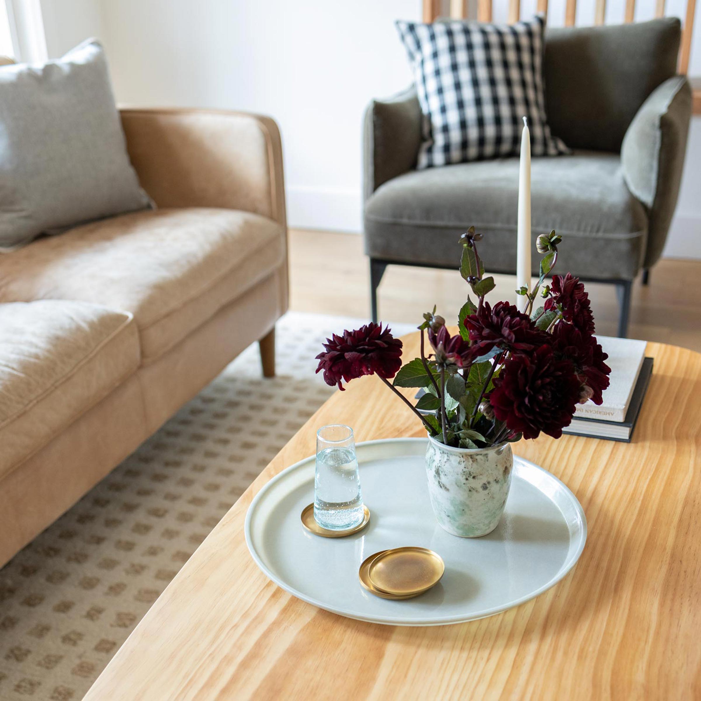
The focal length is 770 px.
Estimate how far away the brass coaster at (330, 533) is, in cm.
89.1
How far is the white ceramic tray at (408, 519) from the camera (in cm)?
86.0
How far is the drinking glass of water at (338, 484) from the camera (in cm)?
86.7
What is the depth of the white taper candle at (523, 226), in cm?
91.1
